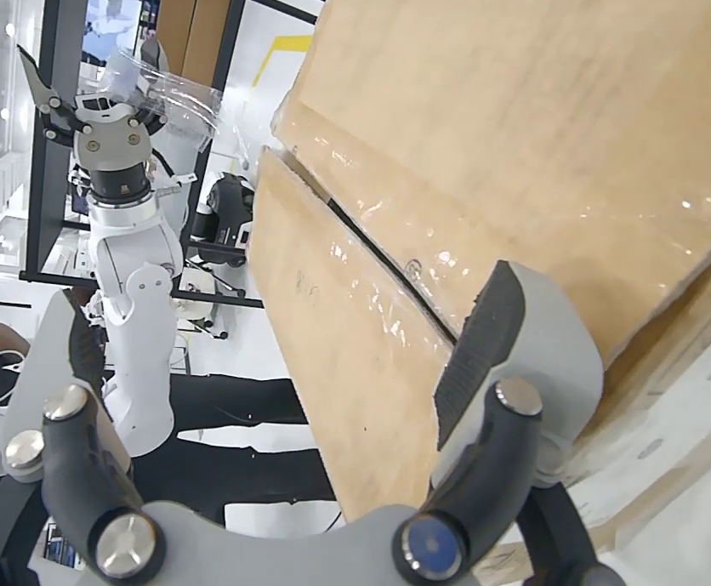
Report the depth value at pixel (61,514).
6.2 centimeters
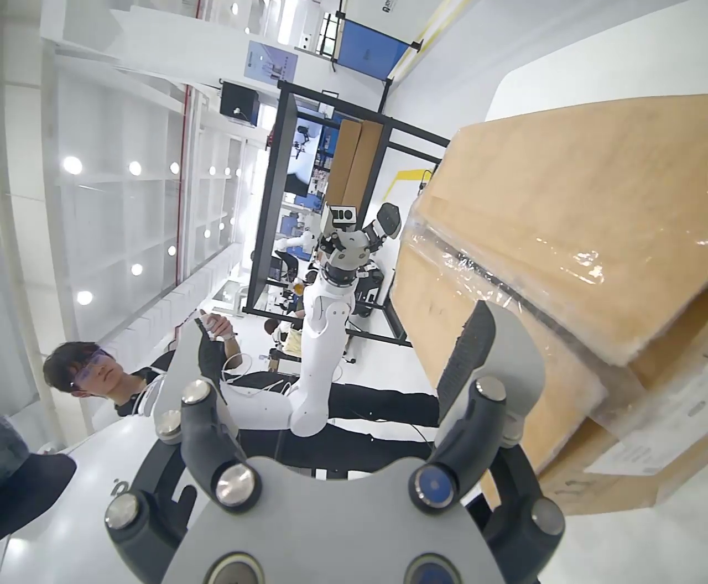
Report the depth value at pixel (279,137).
80.1 centimeters
